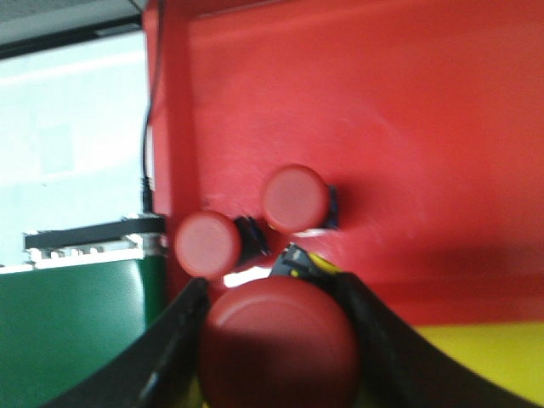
Vertical direction in the photo, the red tray at (409,101) to the red button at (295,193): down.
The red tray at (409,101), as compared with the red button, is found further to the right in the image.
